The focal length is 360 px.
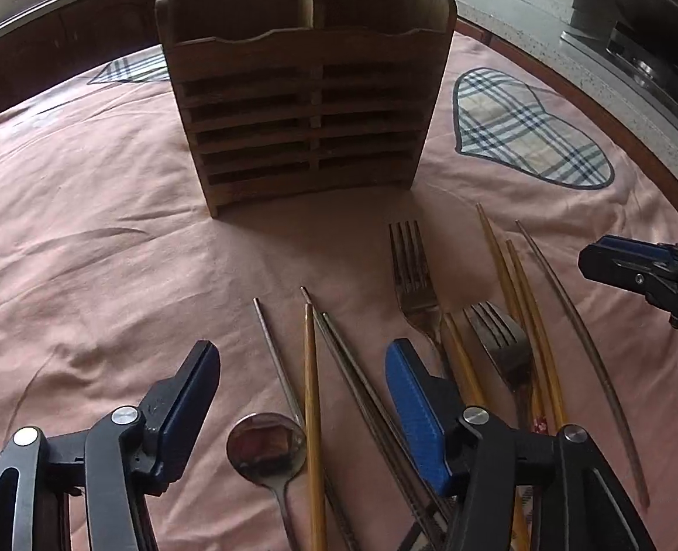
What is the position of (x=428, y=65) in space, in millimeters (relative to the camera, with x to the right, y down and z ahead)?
(51, -112, 167)

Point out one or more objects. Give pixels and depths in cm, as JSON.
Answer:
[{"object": "spoon", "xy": [265, 447], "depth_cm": 14.5}, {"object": "yellow chopstick", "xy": [315, 432], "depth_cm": 15.1}, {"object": "wooden holder", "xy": [311, 104], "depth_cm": 17.2}]

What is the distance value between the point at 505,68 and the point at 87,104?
50.9cm

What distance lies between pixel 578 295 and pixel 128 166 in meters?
0.34

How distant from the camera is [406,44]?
0.15 meters

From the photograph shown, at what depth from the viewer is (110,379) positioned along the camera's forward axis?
0.15 metres

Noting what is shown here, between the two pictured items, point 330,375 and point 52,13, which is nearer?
point 330,375

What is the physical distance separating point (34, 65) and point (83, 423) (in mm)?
1250

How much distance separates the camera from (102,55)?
2.725 ft

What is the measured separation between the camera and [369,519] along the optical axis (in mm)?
133

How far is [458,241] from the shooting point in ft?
0.73

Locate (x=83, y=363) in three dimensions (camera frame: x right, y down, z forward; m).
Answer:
(-0.133, 0.049, 0.152)

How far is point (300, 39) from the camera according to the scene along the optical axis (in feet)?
0.46

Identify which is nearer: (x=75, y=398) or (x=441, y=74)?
(x=75, y=398)

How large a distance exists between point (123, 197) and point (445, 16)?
0.23 meters

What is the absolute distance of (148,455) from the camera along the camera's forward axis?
63 mm

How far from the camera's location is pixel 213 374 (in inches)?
4.07

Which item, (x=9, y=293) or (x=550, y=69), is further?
(x=550, y=69)
